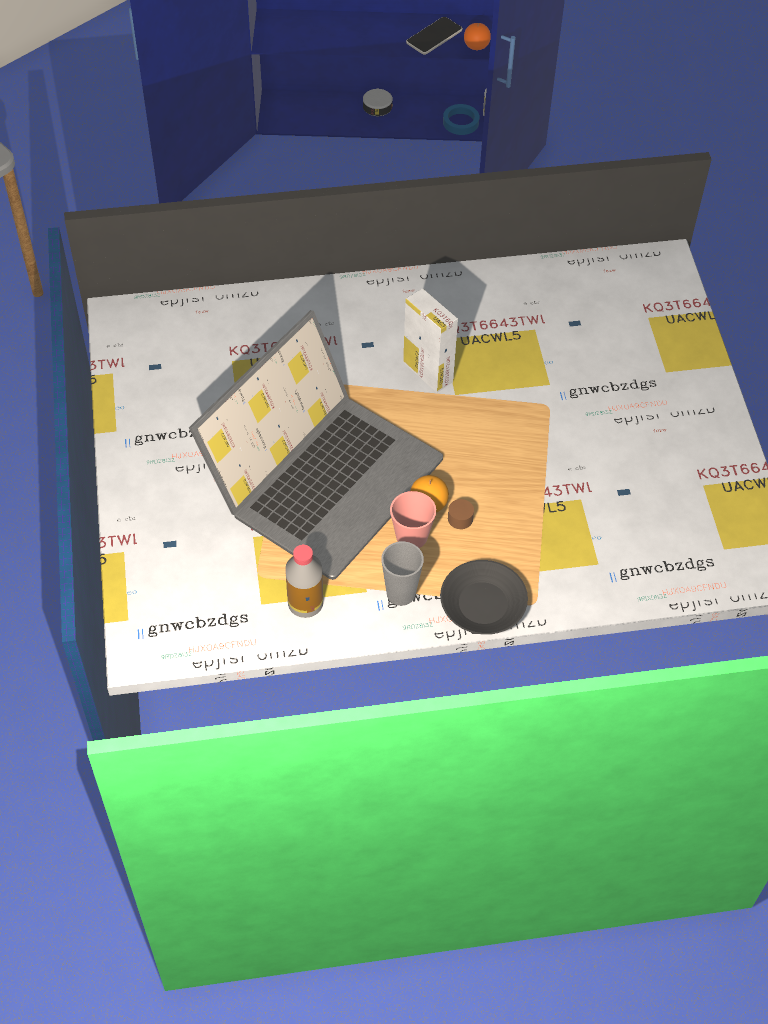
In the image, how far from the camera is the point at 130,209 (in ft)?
8.944

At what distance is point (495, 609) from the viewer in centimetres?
249.6

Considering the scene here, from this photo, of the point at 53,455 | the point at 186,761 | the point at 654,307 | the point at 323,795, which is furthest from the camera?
the point at 53,455

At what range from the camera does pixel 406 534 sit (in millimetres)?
2517

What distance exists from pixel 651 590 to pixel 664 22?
271.9cm

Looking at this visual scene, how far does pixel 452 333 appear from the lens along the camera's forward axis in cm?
265.3

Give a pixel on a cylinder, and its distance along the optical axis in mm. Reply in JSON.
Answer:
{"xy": [460, 514], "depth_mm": 2574}

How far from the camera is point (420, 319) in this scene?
104.53 inches

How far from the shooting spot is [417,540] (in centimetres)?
253.6

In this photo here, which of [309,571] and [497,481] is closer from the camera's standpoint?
[309,571]

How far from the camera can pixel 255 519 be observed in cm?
258.1

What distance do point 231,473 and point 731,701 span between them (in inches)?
34.82

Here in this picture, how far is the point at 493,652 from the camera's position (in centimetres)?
341.7

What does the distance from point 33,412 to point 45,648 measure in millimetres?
673

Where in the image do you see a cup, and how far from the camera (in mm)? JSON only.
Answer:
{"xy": [401, 571], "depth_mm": 2504}

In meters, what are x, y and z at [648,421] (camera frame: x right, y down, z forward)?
(0.468, -0.160, 2.727)

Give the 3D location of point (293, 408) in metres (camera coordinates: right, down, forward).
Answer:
(-0.155, -0.177, 2.631)

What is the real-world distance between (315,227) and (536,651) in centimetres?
112.7

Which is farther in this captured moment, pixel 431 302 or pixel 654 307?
pixel 654 307
